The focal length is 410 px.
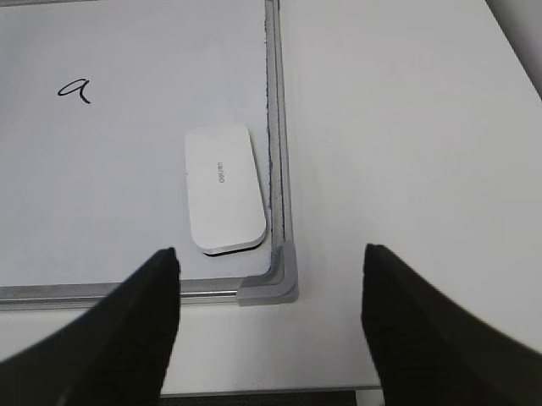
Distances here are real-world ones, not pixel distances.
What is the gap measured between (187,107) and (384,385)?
0.384 metres

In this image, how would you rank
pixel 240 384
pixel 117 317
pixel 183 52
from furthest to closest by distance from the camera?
1. pixel 183 52
2. pixel 240 384
3. pixel 117 317

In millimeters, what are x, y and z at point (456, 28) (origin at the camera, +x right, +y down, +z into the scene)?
(219, -191, 503)

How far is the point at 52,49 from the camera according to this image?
0.511m

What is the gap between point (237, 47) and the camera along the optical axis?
19.56 inches

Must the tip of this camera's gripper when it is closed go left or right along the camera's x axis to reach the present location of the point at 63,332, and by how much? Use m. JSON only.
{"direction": "left", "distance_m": 0.037}

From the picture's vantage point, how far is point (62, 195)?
15.20 inches

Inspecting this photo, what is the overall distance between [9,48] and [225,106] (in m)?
0.296

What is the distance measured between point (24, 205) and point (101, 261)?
10.1 cm

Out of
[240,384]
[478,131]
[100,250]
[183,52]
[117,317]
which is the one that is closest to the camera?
[117,317]

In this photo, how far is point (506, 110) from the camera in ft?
1.394

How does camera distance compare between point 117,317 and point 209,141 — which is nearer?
point 117,317

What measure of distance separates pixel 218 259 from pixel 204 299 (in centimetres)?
3.4

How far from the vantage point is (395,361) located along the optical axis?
0.097 m

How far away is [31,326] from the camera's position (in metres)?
0.323

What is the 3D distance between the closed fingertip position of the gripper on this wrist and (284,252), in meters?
0.218

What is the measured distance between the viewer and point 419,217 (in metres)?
0.360

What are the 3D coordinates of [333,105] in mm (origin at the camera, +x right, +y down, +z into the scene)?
(64, -88, 441)

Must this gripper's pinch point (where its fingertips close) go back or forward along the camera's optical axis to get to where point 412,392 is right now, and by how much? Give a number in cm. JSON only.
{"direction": "back", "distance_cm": 3.4}

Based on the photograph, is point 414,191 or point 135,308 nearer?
point 135,308

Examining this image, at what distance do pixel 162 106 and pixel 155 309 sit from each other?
0.380m

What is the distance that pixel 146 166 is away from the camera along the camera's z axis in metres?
0.401

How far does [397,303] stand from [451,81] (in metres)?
0.419

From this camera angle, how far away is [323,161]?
0.400 metres

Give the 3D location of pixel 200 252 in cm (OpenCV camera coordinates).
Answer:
(-6.1, 5.4, 34.7)

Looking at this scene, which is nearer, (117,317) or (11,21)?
(117,317)

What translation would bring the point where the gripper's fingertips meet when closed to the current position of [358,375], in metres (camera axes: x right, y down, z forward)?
(0.061, 0.106, 0.173)
